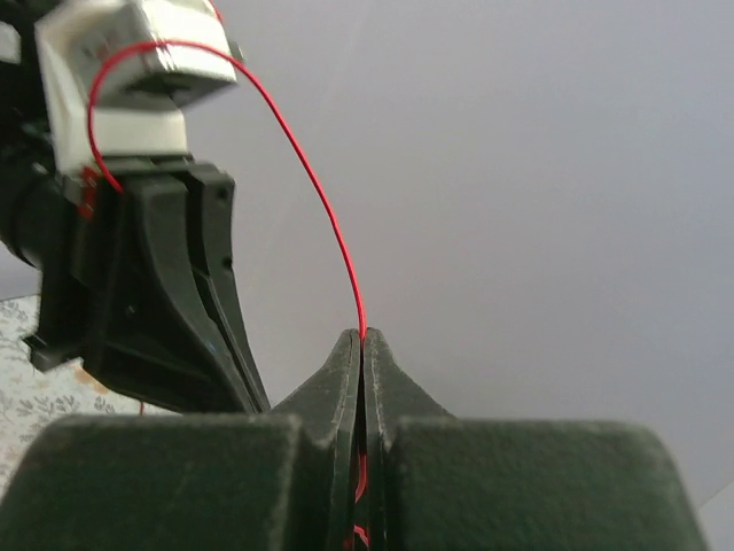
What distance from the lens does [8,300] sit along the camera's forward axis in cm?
87.9

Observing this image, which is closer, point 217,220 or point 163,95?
point 163,95

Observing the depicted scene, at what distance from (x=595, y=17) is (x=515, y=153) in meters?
0.20

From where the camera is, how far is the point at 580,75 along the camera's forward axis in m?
0.62

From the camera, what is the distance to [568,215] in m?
0.66

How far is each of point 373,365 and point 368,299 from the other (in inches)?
28.25

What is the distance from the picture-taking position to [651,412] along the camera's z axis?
2.137 ft

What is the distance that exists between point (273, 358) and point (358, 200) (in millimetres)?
382

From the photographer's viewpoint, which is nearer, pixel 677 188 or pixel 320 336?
pixel 677 188

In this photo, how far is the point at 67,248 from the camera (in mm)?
175

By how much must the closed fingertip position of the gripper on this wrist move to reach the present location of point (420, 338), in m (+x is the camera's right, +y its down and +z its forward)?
(0.094, 0.082, 0.645)

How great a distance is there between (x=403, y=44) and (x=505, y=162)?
0.25 m

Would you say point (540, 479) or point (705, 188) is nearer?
point (540, 479)

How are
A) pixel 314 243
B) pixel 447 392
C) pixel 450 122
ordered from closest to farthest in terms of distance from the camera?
pixel 450 122 < pixel 447 392 < pixel 314 243

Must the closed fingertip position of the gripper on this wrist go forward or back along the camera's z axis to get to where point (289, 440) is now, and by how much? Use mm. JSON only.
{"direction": "back", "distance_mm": 113}

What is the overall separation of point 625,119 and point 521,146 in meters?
0.14

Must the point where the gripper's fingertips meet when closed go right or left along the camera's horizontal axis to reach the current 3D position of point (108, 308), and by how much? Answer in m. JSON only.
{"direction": "left", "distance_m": 0.105}

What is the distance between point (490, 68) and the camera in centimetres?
67.2

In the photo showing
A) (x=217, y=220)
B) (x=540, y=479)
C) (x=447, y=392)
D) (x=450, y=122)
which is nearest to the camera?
(x=540, y=479)

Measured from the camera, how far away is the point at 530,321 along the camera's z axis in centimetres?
70.8

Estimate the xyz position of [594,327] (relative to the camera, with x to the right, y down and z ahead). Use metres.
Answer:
(0.339, 0.070, 0.667)

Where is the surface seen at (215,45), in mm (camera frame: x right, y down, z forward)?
(-56, -86, 164)

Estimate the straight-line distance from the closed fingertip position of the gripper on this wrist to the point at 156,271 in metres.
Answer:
0.09

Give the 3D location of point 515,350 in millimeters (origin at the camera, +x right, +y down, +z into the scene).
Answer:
(239, 113, 726)

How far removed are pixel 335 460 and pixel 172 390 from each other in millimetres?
182

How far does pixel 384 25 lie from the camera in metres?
0.73

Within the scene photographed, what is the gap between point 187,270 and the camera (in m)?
0.19
